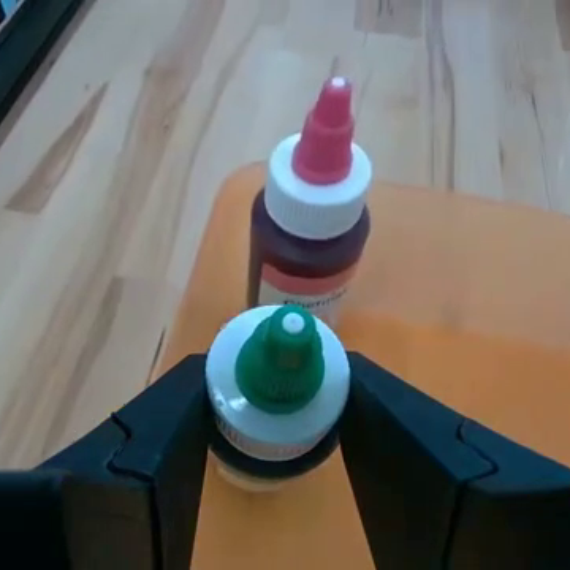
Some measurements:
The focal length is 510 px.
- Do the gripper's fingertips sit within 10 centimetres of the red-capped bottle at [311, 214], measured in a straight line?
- yes
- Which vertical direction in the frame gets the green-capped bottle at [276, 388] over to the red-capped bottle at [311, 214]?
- up
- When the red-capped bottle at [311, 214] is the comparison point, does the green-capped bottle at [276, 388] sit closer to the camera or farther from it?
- closer
